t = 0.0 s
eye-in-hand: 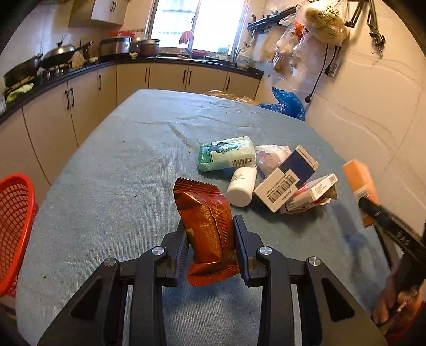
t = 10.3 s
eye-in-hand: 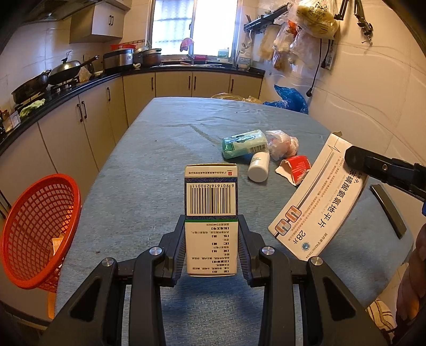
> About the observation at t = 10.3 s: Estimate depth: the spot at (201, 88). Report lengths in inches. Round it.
57 inches
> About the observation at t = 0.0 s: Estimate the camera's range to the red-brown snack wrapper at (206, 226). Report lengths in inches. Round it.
4 inches
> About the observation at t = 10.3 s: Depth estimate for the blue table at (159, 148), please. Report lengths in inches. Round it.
11 inches
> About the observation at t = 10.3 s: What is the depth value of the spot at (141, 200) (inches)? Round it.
7 inches
